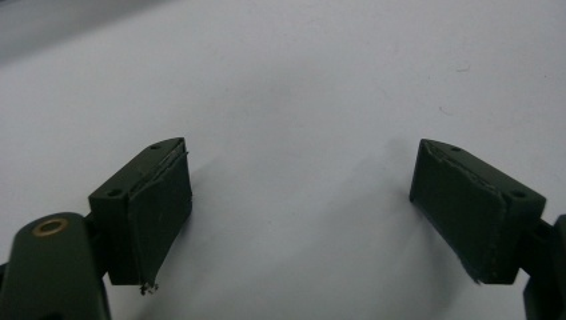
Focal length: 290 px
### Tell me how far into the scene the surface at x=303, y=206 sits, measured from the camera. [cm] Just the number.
10

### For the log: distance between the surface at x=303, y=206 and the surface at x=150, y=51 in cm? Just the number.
10

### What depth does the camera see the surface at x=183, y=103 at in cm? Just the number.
12

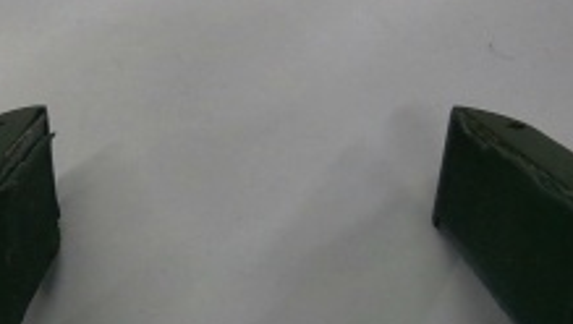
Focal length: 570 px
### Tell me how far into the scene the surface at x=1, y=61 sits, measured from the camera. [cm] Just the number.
12

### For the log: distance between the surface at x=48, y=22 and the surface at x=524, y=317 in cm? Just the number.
11

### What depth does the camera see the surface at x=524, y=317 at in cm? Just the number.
8

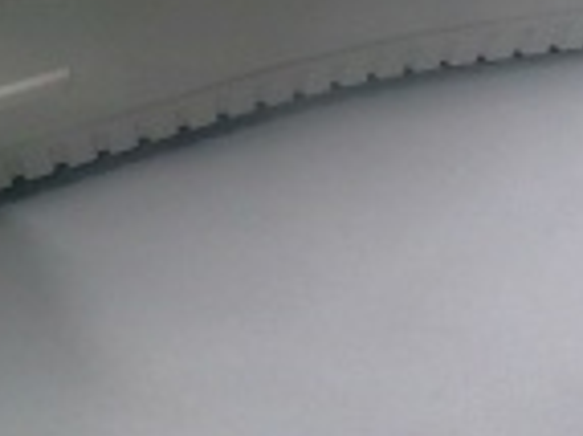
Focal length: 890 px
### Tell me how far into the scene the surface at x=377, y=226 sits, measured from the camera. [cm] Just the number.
11

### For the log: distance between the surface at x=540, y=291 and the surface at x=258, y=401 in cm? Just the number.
4

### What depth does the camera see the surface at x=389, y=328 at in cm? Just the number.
10

